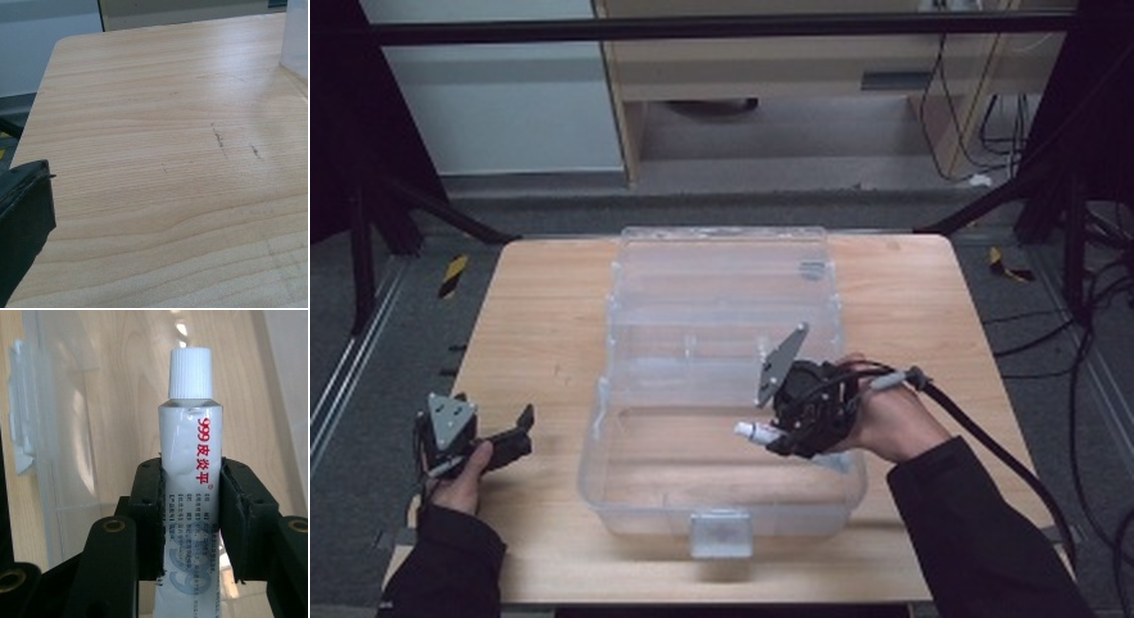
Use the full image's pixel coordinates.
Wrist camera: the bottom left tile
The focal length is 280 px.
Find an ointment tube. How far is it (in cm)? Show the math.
Location: (190, 477)
Edges: (164, 482), (218, 482)
Span in pixels = 218 − 164 = 54 px
Real span ≈ 1.8 cm
Distance = focal length × real span ÷ span in pixels = 280 × 1.8 ÷ 54 = 9.3 cm
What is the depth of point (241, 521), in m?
0.08
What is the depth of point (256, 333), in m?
0.26
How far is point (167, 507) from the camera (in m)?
0.09
